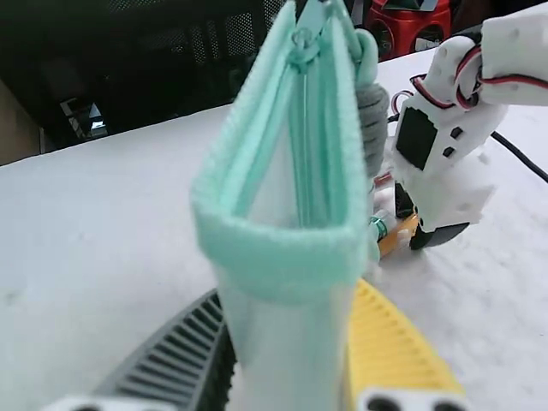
Q: Find the distance between point (519, 205) and the camera. (in cm)
A: 34.1
Q: What is the depth value of point (126, 335)? (in cm)
A: 28.9
Q: How far back from the lens is point (398, 280)? (in cm)
A: 29.8
Q: How far is point (438, 336) away from point (519, 205)? (in cm)
A: 15.7
